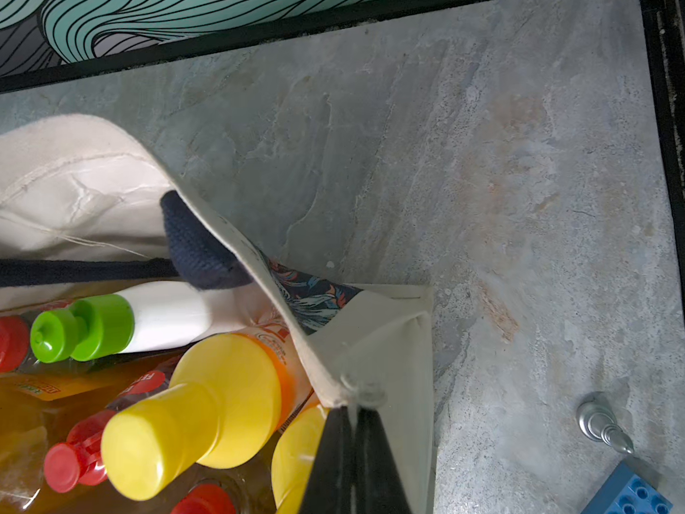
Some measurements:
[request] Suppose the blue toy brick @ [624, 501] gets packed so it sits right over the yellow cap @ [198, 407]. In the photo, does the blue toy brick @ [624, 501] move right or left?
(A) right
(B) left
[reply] (B) left
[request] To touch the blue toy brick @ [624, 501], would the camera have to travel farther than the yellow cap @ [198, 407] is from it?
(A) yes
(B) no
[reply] (A) yes
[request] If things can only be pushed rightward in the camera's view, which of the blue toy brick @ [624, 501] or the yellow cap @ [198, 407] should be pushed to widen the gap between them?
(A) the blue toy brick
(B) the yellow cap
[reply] (A) the blue toy brick
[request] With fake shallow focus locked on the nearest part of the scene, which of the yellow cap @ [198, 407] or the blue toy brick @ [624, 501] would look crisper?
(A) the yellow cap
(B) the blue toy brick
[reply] (A) the yellow cap
